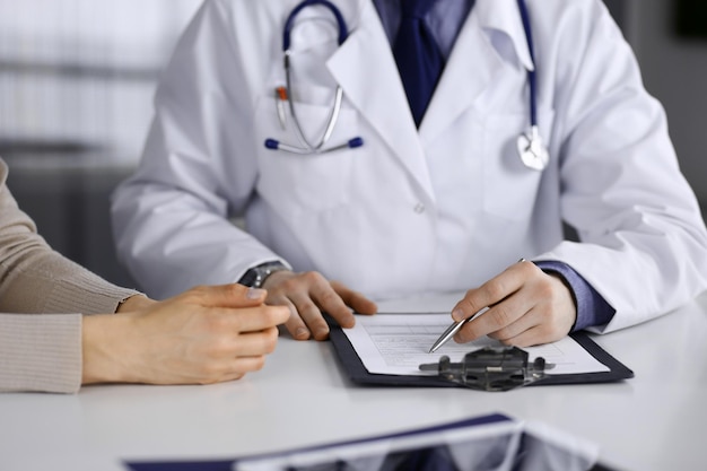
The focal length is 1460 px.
<question>I'd like to know the distance between the clipboard located at x=438, y=382 and the metal clipboard clip located at x=491, y=368. Report lengths in meters.</question>
<answer>0.04 metres</answer>
<question>Which is nearer in depth, the shirt cuff located at x=582, y=296 or the stethoscope chest piece?
Options: the stethoscope chest piece | the shirt cuff</question>
<answer>the shirt cuff</answer>
<question>depth from camera for the pen located at x=455, y=328
Options: 1.98 metres | 0.76 metres | 3.19 metres | 1.23 metres</question>
<answer>1.23 metres</answer>
<question>Given the metal clipboard clip and the wristwatch, return the one closer to the camera.
Options: the wristwatch | the metal clipboard clip</question>
<answer>the metal clipboard clip</answer>
<question>Would you say the clipboard lies more than 3 metres from where the camera is?
Options: Yes | No</question>
<answer>No</answer>
